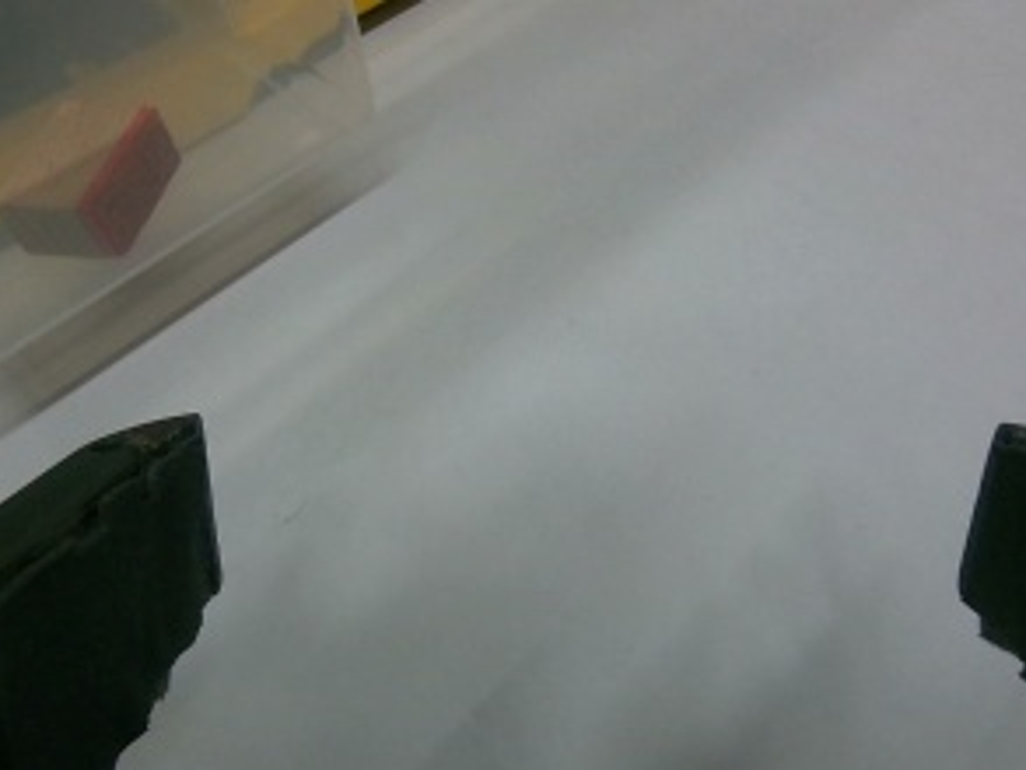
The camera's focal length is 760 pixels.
In camera coordinates, the red-sided block seen at (x=89, y=183) has a depth of 15.0 cm.
The estimated width of the red-sided block seen at (x=89, y=183) is 2.6 cm.
